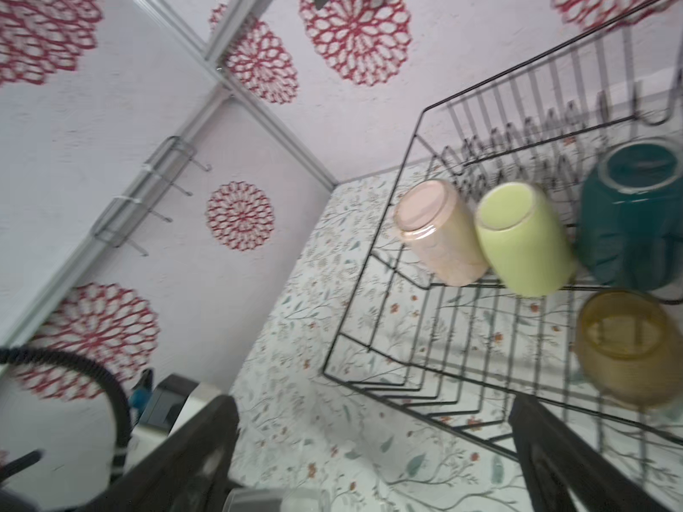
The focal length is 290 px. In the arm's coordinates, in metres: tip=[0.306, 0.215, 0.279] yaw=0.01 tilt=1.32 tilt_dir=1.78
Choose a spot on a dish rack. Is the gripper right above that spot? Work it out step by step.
Dish rack: pixel (436, 349)
Where the gripper would land: (566, 496)
Offset right in the picture ≈ -0.094 m
Offset up in the picture ≈ 0.154 m
Picture right, in the arm's axes = (cos(yaw), sin(yaw)) = (cos(0.01), sin(0.01)) = (1.000, 0.010)
Picture up, in the arm's axes = (-sin(yaw), cos(yaw)) = (-0.010, 1.000)
Move = offset right · picture right + offset up · picture up = -0.094 · (1.000, 0.010) + 0.154 · (-0.010, 1.000) = (-0.096, 0.153) m
New position = tip + move = (0.306, 0.215) + (-0.096, 0.153) = (0.210, 0.368) m
Length of the move = √((-0.096)² + 0.153²) = 0.181 m
Lined up (within 0.02 m)? 0.181 ≥ 0.02, so no
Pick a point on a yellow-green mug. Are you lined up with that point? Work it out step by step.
Yellow-green mug: pixel (522, 233)
Where the gripper would land: (566, 496)
Offset right in the picture ≈ 0.063 m (measured in the arm's xy plane; from this camera angle, the point appears left of the landing spot)
Offset up in the picture ≈ 0.159 m
Picture right, in the arm's axes = (cos(yaw), sin(yaw)) = (cos(0.01), sin(0.01)) = (1.000, 0.010)
Picture up, in the arm's axes = (-sin(yaw), cos(yaw)) = (-0.010, 1.000)
Move = offset right · picture right + offset up · picture up = 0.063 · (1.000, 0.010) + 0.159 · (-0.010, 1.000) = (0.061, 0.160) m
New position = tip + move = (0.306, 0.215) + (0.061, 0.160) = (0.367, 0.375) m
Length of the move = √(0.061² + 0.160²) = 0.171 m
Lined up (within 0.02 m)? 0.171 ≥ 0.02, so no
